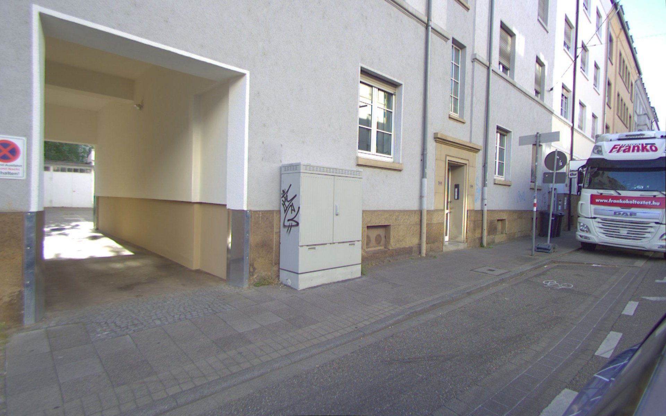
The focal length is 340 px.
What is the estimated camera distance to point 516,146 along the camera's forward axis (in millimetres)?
12528

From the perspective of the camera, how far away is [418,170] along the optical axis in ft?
27.0

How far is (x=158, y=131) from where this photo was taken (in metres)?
7.56

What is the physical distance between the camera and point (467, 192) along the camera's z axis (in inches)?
395

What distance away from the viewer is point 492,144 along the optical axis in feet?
36.3

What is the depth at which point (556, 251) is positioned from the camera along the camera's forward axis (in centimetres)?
988

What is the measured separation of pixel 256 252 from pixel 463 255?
5531 millimetres

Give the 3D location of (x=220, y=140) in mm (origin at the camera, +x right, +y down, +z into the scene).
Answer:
(-1780, -1007, 5650)

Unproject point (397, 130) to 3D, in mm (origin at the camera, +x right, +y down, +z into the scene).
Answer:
(1567, -1612, 7787)

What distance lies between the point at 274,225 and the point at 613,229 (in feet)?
34.8

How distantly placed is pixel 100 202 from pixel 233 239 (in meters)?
10.1

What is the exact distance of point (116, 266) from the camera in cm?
616

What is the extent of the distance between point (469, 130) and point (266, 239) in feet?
24.4

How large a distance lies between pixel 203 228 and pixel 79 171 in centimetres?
2386

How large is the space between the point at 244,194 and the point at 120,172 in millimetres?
6941

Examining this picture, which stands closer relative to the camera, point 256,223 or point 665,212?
point 256,223

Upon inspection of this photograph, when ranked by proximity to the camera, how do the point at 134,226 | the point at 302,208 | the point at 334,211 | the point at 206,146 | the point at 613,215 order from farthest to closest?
the point at 613,215 > the point at 134,226 > the point at 206,146 > the point at 334,211 > the point at 302,208

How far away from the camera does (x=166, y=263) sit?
259 inches

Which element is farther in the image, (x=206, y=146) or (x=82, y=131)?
(x=82, y=131)

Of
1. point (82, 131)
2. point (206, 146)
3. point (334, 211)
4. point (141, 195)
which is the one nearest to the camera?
point (334, 211)

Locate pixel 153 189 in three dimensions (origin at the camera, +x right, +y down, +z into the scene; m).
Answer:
(-3.98, -0.33, 7.82)

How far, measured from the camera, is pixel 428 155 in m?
8.40

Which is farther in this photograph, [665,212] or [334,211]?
[665,212]
